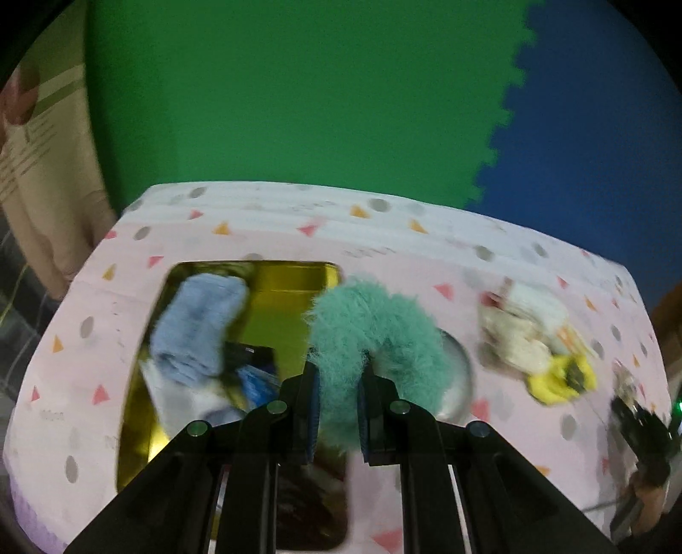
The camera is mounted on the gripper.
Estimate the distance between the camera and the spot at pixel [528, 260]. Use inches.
13.2 inches
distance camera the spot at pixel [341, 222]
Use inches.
13.8 inches
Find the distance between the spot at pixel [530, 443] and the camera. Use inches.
7.0 inches
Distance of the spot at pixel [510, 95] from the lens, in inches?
9.3 inches
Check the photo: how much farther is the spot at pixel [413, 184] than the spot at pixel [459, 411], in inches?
8.5 inches
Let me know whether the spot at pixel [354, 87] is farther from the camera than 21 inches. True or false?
false
